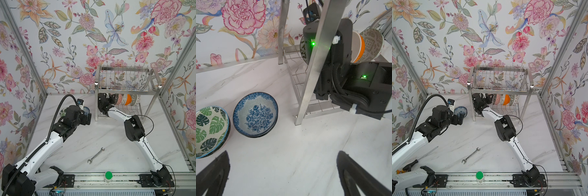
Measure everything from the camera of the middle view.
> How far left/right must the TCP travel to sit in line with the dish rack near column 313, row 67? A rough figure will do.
right by 0.04 metres
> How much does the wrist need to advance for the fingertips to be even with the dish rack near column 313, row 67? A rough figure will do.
approx. 0.10 metres
